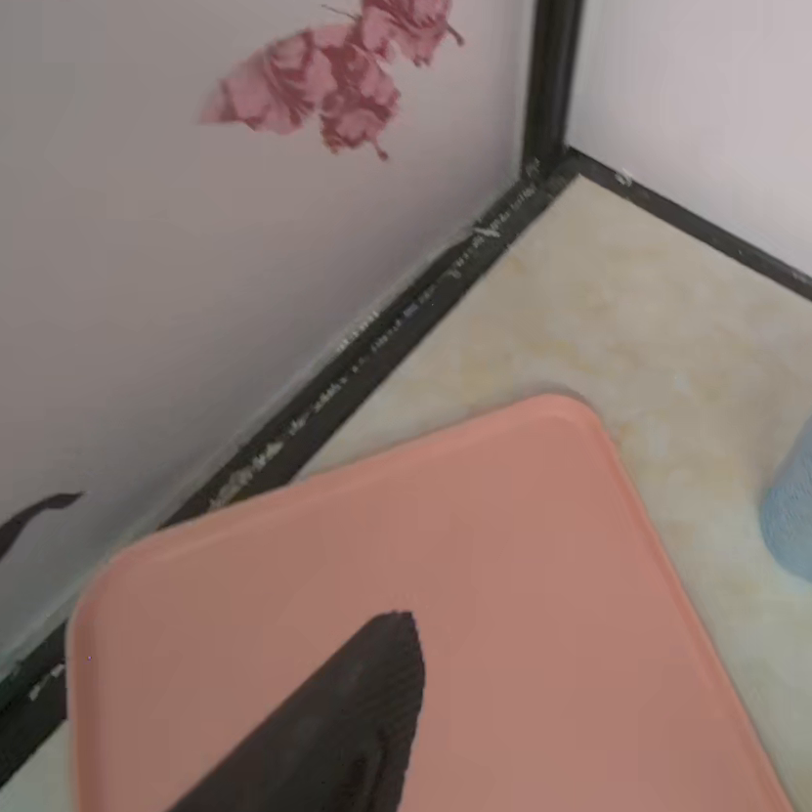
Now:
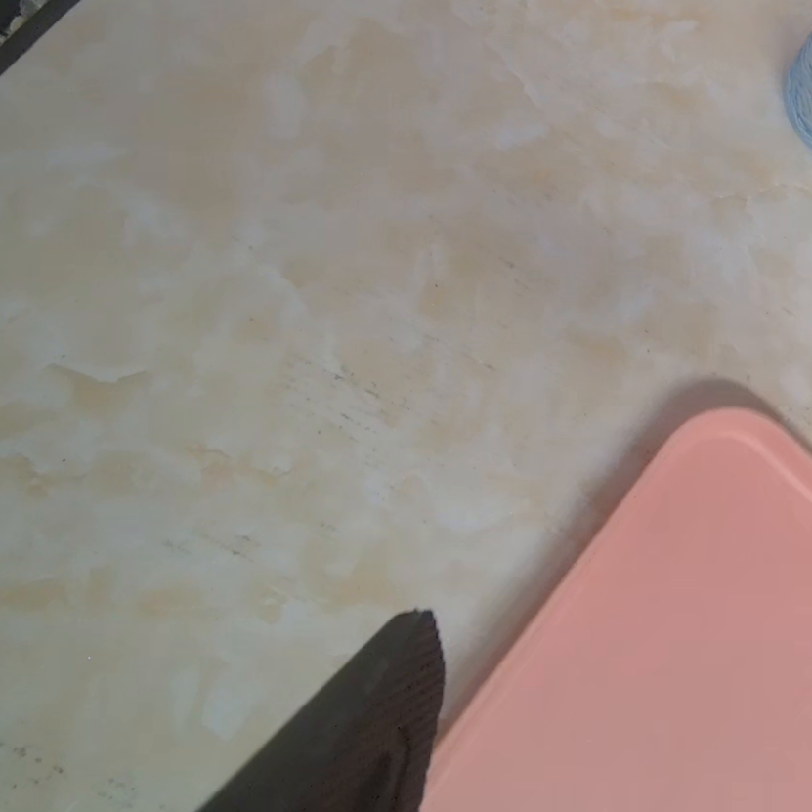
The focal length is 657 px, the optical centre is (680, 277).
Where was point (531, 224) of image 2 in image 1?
[567, 646]
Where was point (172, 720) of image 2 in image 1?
out of view
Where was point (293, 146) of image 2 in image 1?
[404, 591]
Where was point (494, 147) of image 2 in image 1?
[543, 582]
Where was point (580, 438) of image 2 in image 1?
out of view
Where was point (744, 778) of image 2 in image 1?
out of view
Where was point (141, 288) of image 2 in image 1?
hidden
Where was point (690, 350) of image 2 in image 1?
[688, 758]
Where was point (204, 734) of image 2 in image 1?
out of view
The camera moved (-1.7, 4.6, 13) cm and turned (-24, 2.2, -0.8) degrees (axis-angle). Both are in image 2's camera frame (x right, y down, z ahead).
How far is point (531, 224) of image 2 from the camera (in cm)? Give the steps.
Match in image 1: (567, 646)
Lens distortion: small, but non-square pixels can throw off triangulation
Depth: about 26.6 cm
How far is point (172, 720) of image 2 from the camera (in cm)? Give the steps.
Match in image 1: out of view, so can't triangulate
Depth: about 19.2 cm
